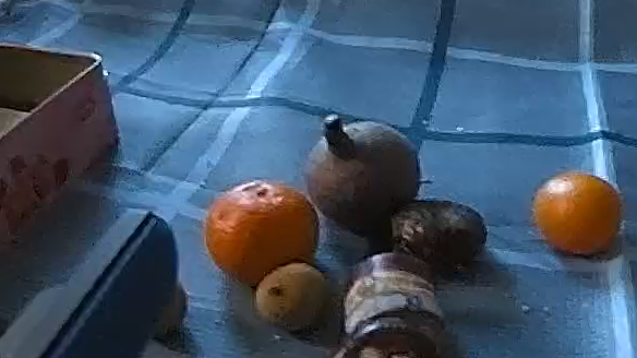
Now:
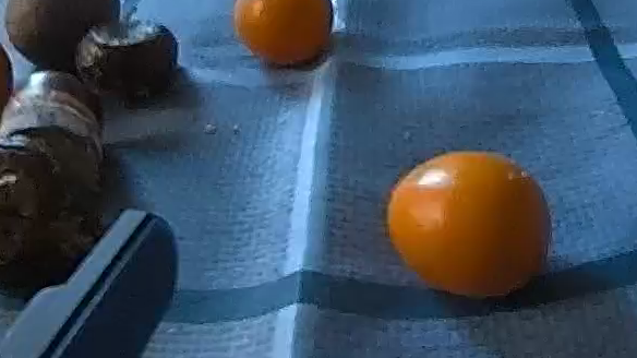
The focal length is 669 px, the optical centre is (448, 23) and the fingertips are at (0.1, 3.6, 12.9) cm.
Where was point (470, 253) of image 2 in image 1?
out of view
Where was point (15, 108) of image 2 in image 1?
[375, 287]
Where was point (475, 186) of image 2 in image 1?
out of view
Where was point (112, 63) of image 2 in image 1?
[439, 243]
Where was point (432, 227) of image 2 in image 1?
out of view
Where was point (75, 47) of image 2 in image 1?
[391, 220]
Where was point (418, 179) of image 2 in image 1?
out of view
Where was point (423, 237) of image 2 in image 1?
out of view
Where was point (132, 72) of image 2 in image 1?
[451, 251]
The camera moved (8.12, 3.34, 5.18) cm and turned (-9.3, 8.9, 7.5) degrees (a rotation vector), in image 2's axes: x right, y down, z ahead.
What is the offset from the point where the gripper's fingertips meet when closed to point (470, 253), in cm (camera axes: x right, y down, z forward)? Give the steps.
Same point in image 1: out of view, so can't triangulate
Estimated depth ≈ 14.0 cm
Right of the camera ≈ 0.5 cm
Down from the camera ≈ 5.0 cm
From the fingertips = (right, down, depth) − fingertips = (0.5, 5.0, 14.0) − (0.1, 3.6, 12.9) = (0.4, 1.4, 1.1) cm
Would closing now pinch that exact spot? maybe
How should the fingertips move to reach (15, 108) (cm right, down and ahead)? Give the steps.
Same point in image 1: (375, 287)
Lens distortion: too large to triangulate
Estimated depth ≈ 16.8 cm
Right of the camera ≈ -12.9 cm
Down from the camera ≈ 2.5 cm
From the fingertips = (right, down, depth) − fingertips = (-12.9, 2.5, 16.8) − (0.1, 3.6, 12.9) = (-13.0, -1.1, 3.9) cm
Would closing now pinch that exact spot? no
